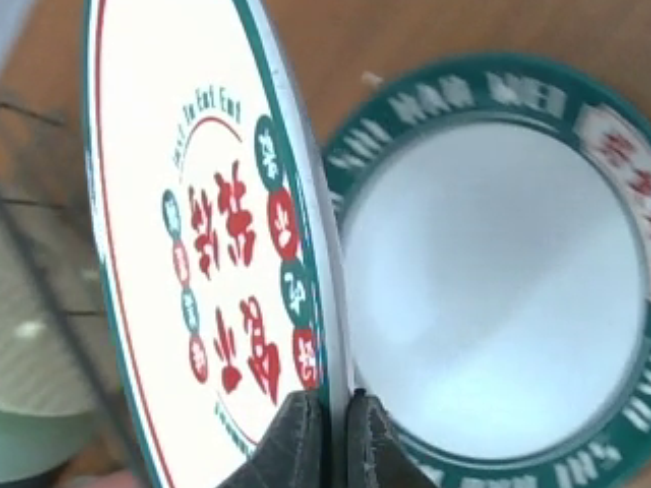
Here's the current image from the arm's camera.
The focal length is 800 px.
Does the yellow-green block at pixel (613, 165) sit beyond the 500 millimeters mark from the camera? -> No yellow-green block in this image
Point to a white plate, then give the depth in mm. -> (206, 216), 235 millimeters
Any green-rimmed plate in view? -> Yes
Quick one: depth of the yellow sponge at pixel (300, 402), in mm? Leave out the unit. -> Not in frame
